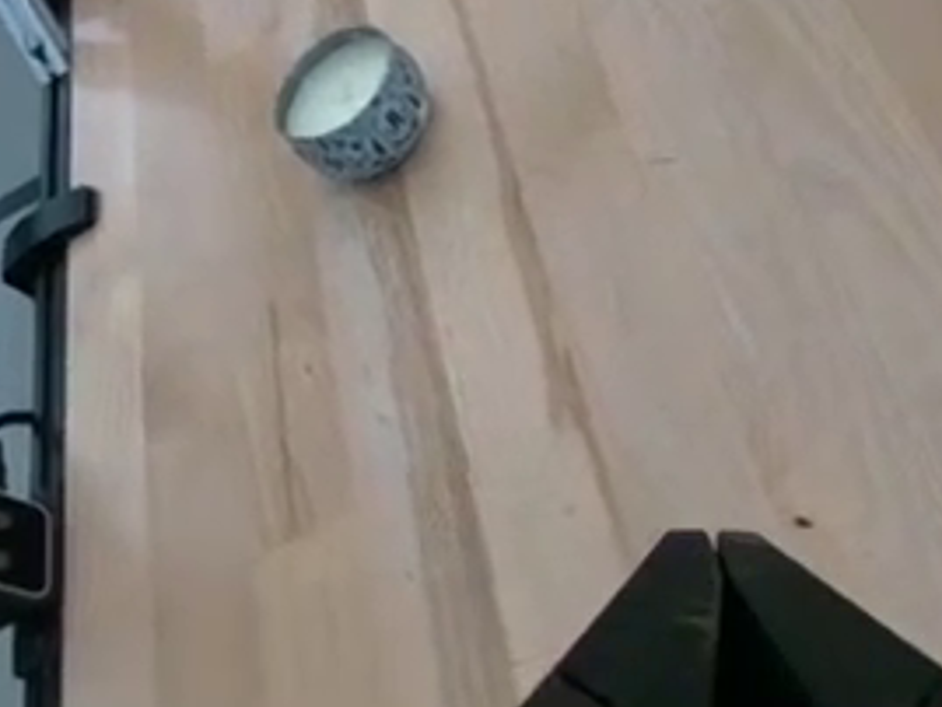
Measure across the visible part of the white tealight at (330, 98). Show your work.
True size: about 5.3 cm
Edge pixels: (299, 136), (380, 39)
Size in pixels = sqrt((380 - 299)^2 + (136 - 39)^2) = 126 px
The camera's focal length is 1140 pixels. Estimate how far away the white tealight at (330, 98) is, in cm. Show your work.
Depth = focal length * true size / size in pixels = 1140 * 5.3 / 126 = 48.0 cm
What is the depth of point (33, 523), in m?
0.454
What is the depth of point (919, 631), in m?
0.308
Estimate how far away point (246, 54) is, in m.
0.568
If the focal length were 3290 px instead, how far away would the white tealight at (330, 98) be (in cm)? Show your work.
Depth = focal length * true size / size in pixels = 3290 * 5.3 / 126 = 138.4 cm
